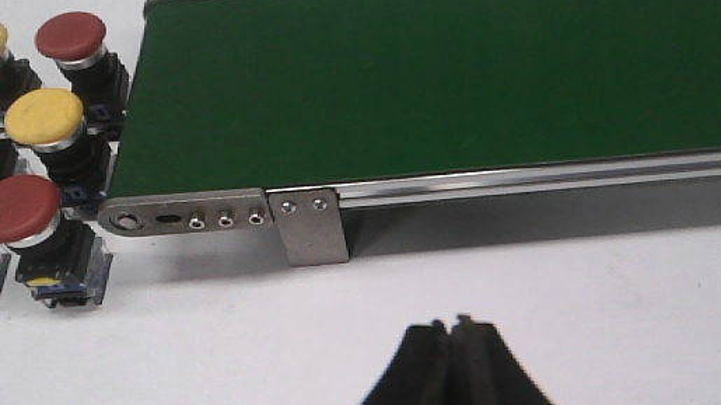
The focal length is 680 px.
[INFO] camera-to-yellow button at (x=45, y=117) distance: 36.2 centimetres
[INFO] width across the red button at (x=73, y=35): 3.7 centimetres
